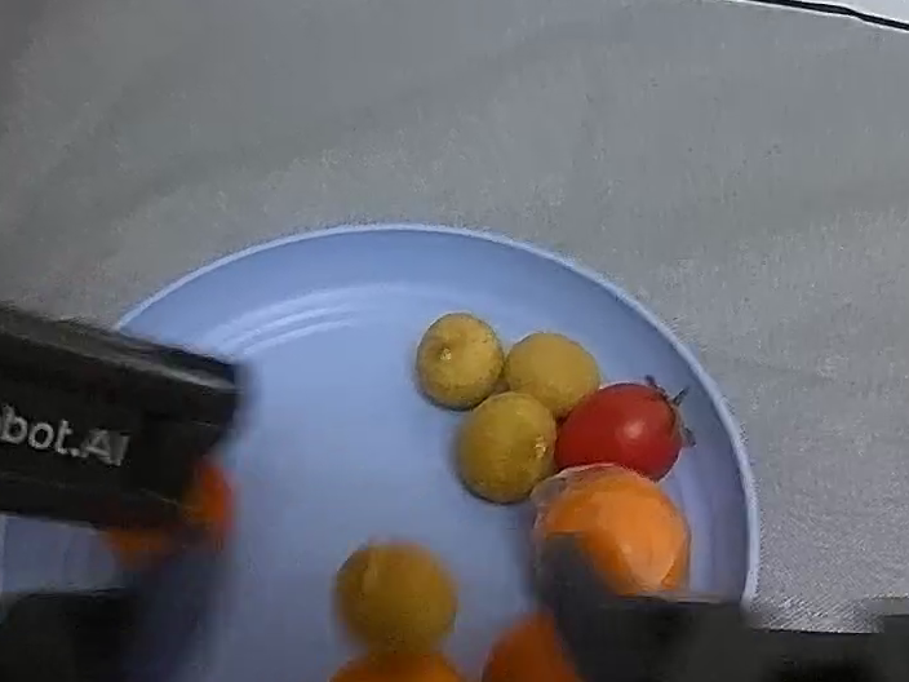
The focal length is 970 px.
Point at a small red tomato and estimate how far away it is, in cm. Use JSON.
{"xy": [619, 429], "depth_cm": 23.8}
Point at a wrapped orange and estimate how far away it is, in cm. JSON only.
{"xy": [615, 527], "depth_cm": 21.4}
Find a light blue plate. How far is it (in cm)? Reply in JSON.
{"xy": [287, 306], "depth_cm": 29.9}
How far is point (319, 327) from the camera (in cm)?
29.6
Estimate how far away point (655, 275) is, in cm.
30.4
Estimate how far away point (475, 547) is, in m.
0.24
